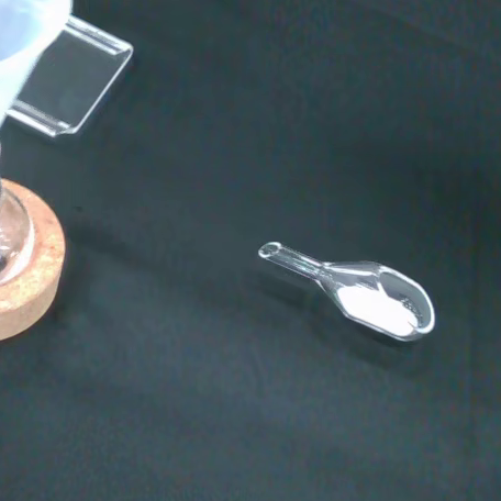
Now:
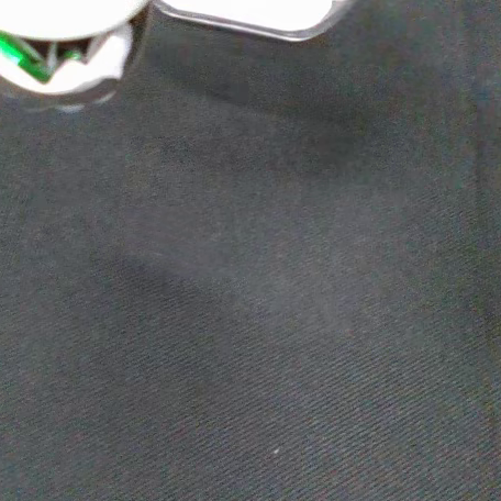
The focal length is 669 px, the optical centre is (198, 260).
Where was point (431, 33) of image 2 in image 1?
[463, 340]
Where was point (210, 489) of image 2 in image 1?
out of view
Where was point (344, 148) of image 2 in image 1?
[424, 389]
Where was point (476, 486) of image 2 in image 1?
out of view
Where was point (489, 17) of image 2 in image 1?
[489, 337]
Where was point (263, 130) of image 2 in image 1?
[390, 373]
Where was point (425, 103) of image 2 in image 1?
[459, 375]
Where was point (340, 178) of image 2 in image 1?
[422, 402]
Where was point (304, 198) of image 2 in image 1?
[407, 409]
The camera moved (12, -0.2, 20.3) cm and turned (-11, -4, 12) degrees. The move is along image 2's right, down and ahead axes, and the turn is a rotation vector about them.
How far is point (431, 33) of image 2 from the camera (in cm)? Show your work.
In image 1: (463, 340)
Lens distortion: small
Corrected for the turn = (463, 340) rotated by (11, 4, -12) degrees = (517, 149)
Parallax in y = 149 − 33 = 116 px
Pixels from centre = 149 − 260 = -111 px
Depth = (focal length × move down − pixels from centre × move ahead) / parallax = (669 × (-0.2) − (-111) × 20.3) / 116 = (-133.8 − (-2253.3)) / 116 = 2119.5 / 116 = 18.3 cm
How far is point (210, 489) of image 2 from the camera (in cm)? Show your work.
In image 1: out of view, so can't triangulate
Estimated depth ≈ 12.7 cm
